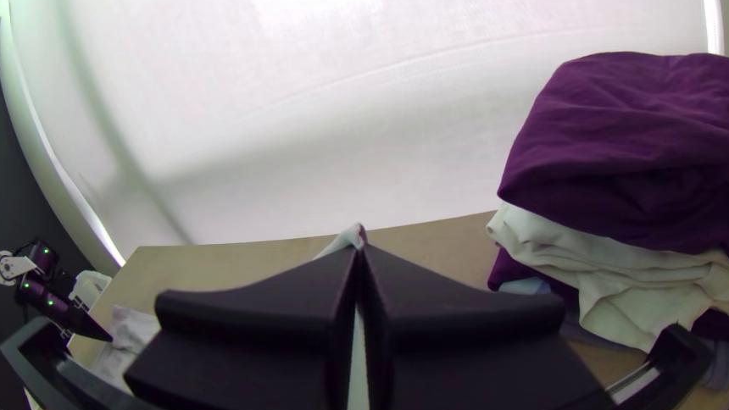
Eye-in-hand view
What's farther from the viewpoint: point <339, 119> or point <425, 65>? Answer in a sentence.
Point <339, 119> is further.

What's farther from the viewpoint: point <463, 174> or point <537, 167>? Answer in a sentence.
Point <463, 174> is further.

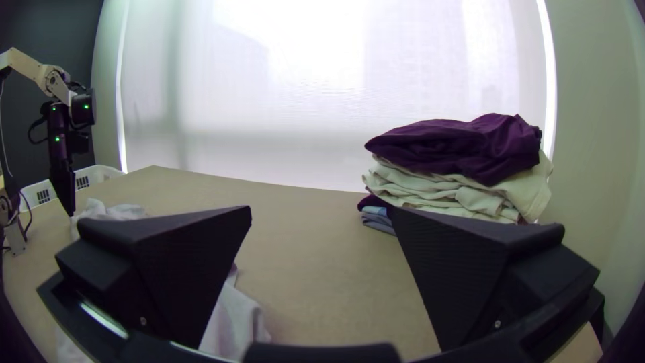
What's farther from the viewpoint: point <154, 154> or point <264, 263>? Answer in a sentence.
Point <154, 154> is further.

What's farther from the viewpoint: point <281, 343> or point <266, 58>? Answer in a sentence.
Point <266, 58> is further.

